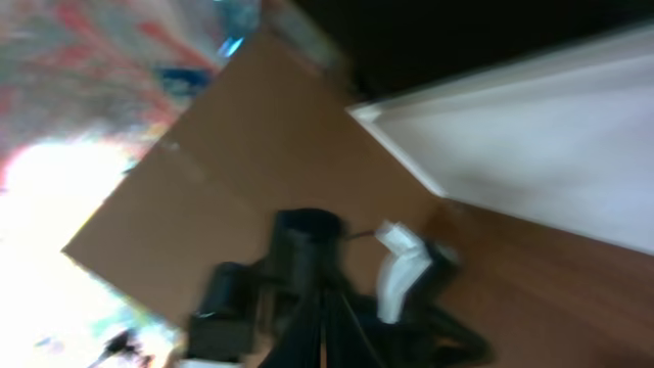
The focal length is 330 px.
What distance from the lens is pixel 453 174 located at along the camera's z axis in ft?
2.72

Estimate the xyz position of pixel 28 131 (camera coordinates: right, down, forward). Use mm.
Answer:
(-1605, -279, 1781)

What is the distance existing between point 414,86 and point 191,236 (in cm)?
65.1

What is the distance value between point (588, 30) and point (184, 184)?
2.705 feet

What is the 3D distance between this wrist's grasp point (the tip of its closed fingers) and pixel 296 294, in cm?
19.3

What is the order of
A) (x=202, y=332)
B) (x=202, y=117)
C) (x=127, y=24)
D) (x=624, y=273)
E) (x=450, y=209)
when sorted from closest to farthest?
(x=202, y=332), (x=624, y=273), (x=202, y=117), (x=450, y=209), (x=127, y=24)

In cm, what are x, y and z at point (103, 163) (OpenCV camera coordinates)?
(-127.2, -11.4, 190.0)

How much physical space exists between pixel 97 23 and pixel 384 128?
1.79 meters

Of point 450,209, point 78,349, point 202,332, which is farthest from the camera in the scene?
point 78,349

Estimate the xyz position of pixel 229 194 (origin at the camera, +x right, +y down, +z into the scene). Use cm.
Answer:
(-25.0, 3.2, 87.7)

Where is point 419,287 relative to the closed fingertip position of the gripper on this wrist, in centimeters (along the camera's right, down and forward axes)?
(8.1, 5.4, 18.5)

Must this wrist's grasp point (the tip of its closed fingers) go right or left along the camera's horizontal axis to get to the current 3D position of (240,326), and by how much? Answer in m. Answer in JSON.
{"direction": "left", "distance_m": 0.069}

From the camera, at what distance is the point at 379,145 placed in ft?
3.38

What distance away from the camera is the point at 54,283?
75.21 inches

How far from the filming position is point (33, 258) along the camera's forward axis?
1870 mm

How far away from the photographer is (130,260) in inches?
32.23

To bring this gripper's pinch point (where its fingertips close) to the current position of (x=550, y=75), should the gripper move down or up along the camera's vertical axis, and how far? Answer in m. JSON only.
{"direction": "up", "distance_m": 0.161}

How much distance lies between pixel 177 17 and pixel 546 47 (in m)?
2.01

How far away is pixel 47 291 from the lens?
1.90m

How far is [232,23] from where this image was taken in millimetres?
1952

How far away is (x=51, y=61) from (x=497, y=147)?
7.210 feet

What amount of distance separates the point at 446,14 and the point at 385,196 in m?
0.65

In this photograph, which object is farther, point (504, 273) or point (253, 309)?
point (504, 273)

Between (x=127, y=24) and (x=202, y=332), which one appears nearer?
(x=202, y=332)

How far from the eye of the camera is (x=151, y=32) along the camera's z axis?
1.85 m

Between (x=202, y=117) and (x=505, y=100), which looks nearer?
(x=505, y=100)

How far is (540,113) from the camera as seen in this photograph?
45.2 cm
